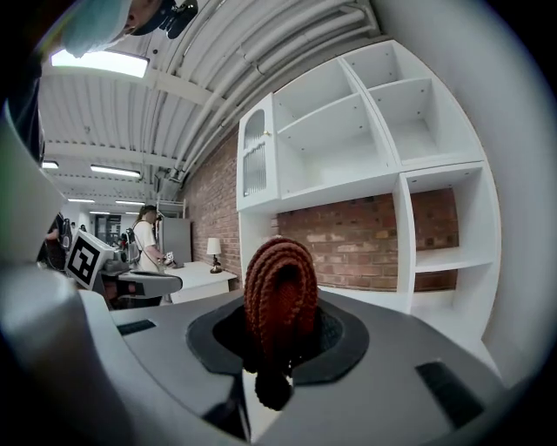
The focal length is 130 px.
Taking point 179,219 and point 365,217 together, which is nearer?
point 365,217

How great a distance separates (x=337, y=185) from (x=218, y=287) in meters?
1.245

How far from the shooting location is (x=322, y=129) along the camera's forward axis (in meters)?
0.519

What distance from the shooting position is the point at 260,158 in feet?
1.981

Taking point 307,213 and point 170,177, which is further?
point 170,177

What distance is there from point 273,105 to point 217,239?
1.332m

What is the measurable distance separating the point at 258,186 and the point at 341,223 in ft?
1.515

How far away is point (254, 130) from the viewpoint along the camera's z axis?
65.3 cm

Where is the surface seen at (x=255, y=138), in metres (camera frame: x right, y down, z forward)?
(-0.132, -0.456, 0.640)

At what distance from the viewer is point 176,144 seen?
1.953 m

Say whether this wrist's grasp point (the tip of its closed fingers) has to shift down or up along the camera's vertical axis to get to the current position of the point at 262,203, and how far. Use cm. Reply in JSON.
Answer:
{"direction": "up", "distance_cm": 13.6}

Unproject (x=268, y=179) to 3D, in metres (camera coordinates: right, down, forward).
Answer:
(-0.048, -0.184, 0.548)

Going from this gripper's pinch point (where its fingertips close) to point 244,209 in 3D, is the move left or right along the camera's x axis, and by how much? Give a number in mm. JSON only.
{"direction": "left", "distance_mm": 180}

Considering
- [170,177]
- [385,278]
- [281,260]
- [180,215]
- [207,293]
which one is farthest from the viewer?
[180,215]

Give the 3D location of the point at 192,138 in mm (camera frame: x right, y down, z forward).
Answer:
(-1243, -1187, 1497)

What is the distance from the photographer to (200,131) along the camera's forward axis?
153.7 centimetres

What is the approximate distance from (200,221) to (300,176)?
1.982 m

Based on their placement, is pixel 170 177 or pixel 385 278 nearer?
pixel 385 278

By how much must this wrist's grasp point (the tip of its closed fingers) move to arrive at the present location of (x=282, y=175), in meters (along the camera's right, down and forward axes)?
(0.018, -0.252, 0.438)

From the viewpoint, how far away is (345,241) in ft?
2.109

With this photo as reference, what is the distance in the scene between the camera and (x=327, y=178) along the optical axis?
0.634 metres

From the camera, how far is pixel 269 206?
652mm

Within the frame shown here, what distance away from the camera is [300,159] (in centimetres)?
69.3

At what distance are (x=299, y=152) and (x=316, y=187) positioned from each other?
1.266 ft

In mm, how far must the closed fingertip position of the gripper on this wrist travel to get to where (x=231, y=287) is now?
1471

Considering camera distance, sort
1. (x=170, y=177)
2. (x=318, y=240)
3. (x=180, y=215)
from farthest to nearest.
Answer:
(x=180, y=215) > (x=170, y=177) > (x=318, y=240)

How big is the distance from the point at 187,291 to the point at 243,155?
1094mm
